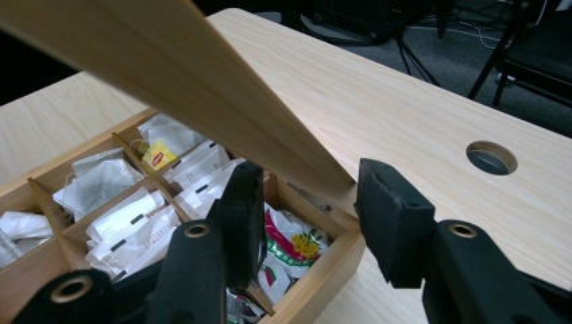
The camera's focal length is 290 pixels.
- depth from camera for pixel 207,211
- Around 0.227 meters.
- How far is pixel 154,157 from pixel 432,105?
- About 0.335 meters, straight-line.
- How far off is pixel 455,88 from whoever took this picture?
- The depth is 1.393 meters.
